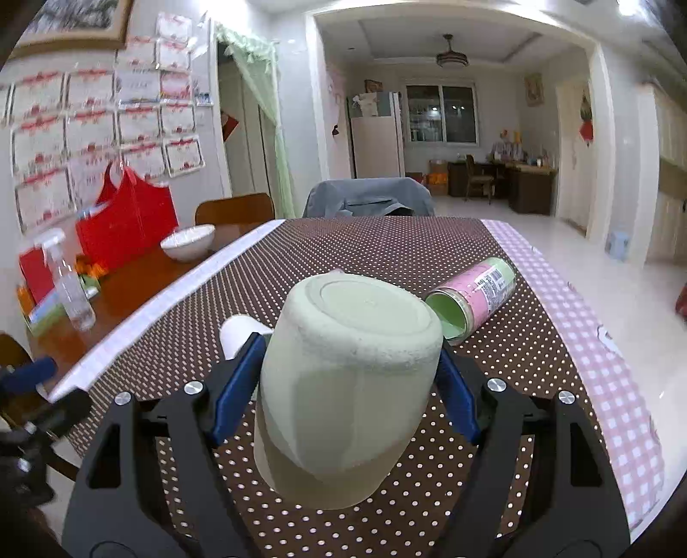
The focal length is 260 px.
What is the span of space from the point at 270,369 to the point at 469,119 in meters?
5.38

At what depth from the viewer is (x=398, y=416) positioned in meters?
0.08

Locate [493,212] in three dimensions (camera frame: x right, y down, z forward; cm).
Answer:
(210.9, -74.6, 329.1)

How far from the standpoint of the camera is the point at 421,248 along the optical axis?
1.759 feet

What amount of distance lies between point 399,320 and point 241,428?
0.20 metres

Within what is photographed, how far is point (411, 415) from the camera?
0.281 ft

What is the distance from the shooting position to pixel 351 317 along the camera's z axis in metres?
0.09

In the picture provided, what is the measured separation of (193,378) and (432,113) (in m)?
5.26

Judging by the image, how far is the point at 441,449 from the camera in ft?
0.54

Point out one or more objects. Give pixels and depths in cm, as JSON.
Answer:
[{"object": "dotted tablecloth", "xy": [387, 249], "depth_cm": 55.0}, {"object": "pale green cup", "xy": [348, 386], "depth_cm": 7.7}, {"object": "pink-and-green can", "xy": [472, 296], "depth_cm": 25.7}]

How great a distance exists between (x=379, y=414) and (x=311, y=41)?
2.77m

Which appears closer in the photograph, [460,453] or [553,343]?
[460,453]

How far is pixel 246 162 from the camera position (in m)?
2.23

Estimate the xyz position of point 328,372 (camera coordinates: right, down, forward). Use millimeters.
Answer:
(-5, 33, 78)

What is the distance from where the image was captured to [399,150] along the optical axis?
138.63 inches

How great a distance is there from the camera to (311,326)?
0.08 meters

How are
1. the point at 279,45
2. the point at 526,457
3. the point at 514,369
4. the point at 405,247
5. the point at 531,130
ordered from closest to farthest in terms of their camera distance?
the point at 526,457
the point at 514,369
the point at 405,247
the point at 279,45
the point at 531,130

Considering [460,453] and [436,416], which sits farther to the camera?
[436,416]
